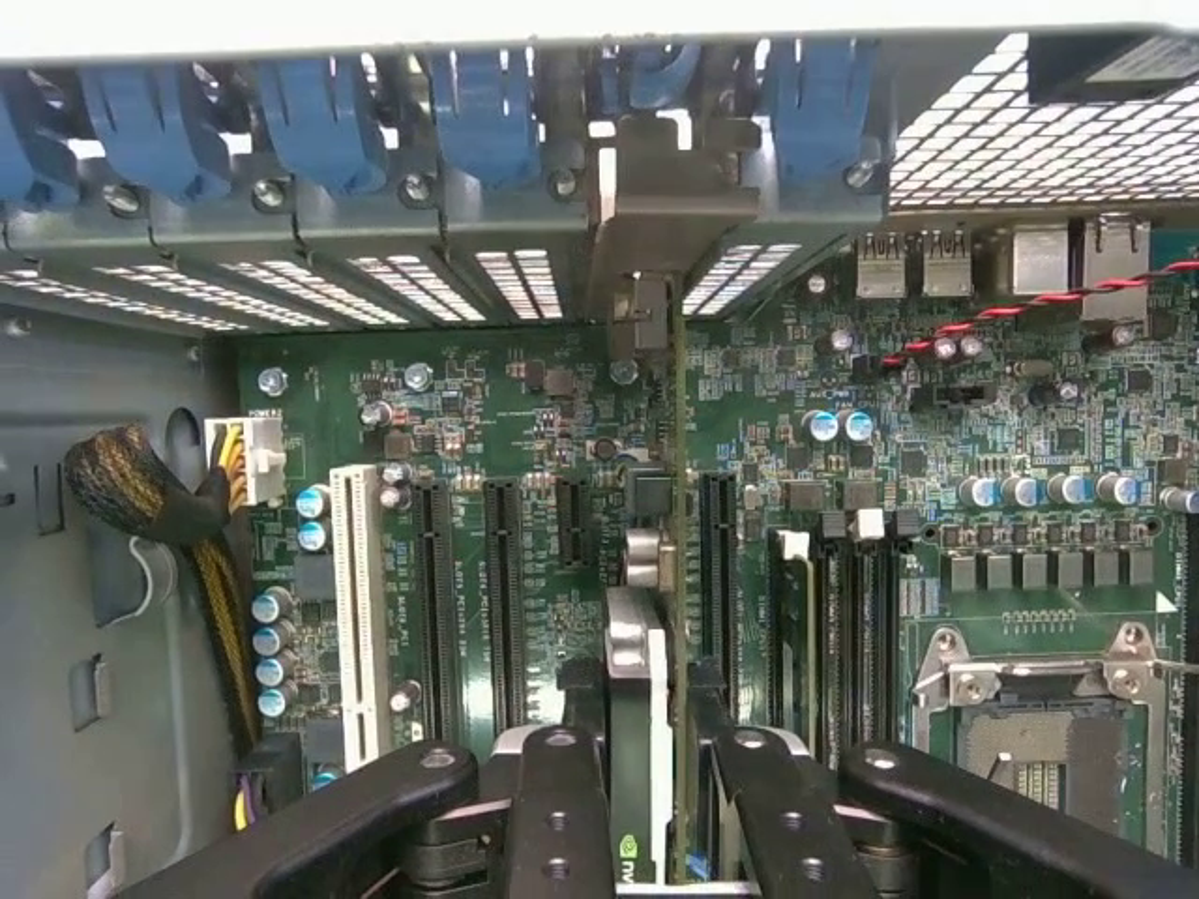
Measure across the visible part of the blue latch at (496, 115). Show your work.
True size ≈ 1.1 cm
Opposite edges: (438, 122), (533, 112)
Apparent size = sqrt((533 - 438)^2 + (122 - 112)^2) = 96 px
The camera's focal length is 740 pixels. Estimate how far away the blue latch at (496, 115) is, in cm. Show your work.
Depth = focal length * true size / apparent size = 740 * 1.1 / 96 = 8.5 cm
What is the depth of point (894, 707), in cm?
21.4
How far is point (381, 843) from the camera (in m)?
0.089
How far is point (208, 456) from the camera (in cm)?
18.3
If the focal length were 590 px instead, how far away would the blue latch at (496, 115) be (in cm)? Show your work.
Depth = focal length * true size / apparent size = 590 * 1.1 / 96 = 6.8 cm
